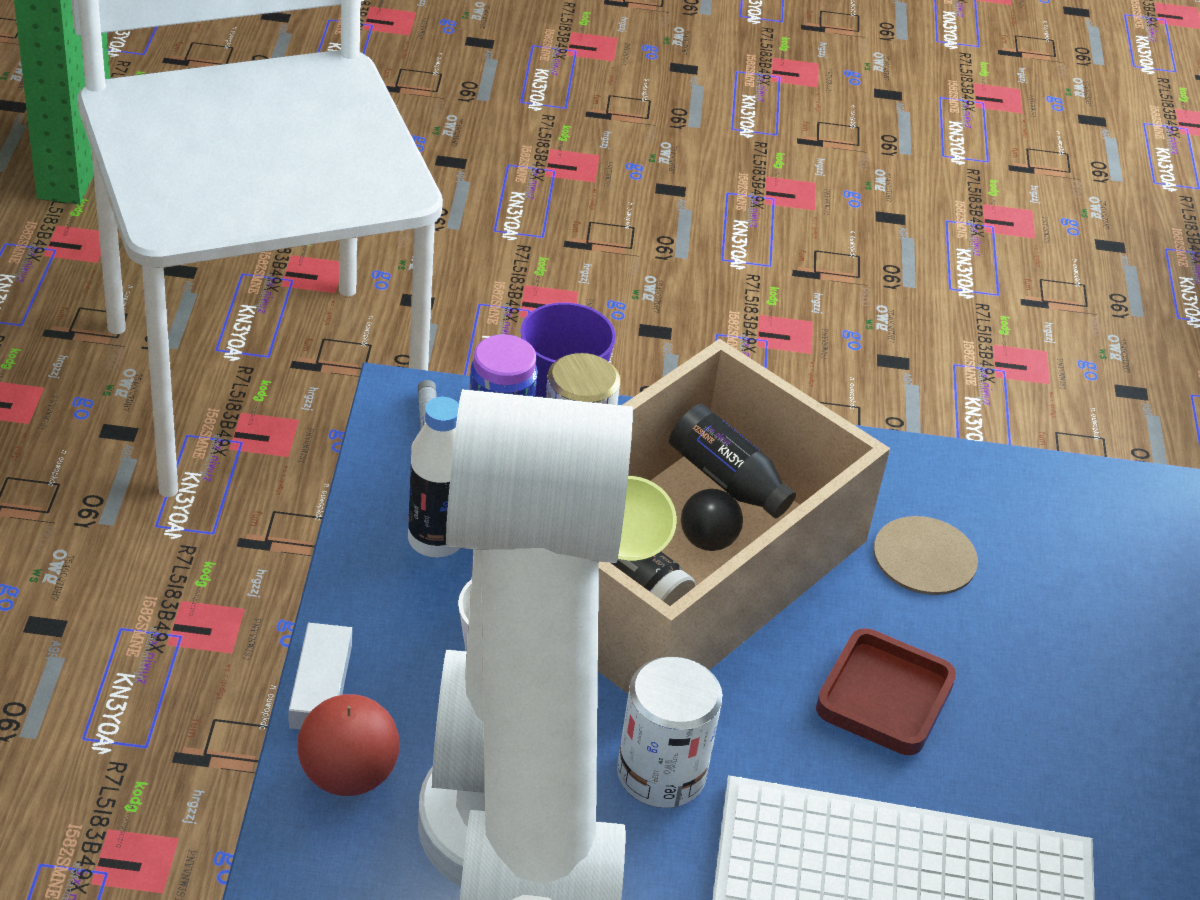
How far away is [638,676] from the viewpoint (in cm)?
167.1

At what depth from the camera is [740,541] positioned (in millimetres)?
1941

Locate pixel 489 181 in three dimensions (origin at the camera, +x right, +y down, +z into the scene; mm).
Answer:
(-196, -476, 3732)

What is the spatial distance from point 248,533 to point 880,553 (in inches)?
53.44

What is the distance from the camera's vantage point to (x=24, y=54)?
11.076 feet

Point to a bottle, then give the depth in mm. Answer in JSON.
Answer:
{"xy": [730, 460], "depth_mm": 1895}

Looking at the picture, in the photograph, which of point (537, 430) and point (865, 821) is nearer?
point (537, 430)

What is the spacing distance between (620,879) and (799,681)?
37.6 centimetres

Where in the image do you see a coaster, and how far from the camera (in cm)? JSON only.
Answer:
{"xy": [925, 555], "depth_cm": 194.8}

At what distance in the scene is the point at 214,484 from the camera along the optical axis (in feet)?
10.261

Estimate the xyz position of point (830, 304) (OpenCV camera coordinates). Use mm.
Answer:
(391, -247, 3568)

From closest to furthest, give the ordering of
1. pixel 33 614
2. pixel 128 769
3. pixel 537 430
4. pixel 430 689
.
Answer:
pixel 537 430, pixel 430 689, pixel 128 769, pixel 33 614

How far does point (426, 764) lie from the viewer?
5.665 ft

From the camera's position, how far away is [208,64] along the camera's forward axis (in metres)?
3.915

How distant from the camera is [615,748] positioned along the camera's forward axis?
175.6 cm

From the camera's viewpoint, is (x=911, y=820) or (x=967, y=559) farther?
(x=967, y=559)

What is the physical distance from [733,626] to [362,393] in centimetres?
46.3

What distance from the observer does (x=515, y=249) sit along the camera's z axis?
359.9 cm

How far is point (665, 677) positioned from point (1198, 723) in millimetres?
500
